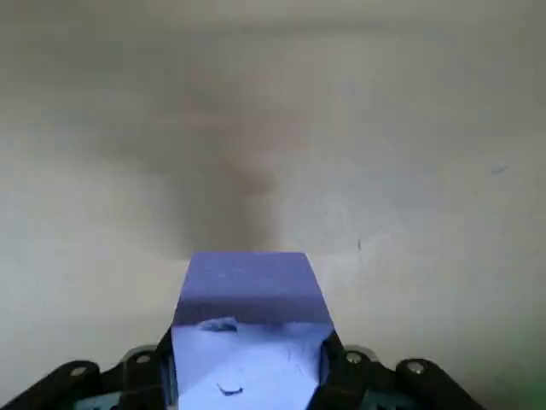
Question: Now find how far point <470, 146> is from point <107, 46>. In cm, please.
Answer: Approx. 22.7 centimetres

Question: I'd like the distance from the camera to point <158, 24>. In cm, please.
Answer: Approx. 17.8 centimetres

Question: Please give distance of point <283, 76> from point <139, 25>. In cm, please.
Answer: Approx. 8.3 centimetres

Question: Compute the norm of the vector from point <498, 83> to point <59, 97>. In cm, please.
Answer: Approx. 26.1 centimetres

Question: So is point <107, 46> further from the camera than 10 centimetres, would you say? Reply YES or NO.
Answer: YES

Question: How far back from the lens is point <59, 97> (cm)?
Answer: Approx. 18.8 centimetres

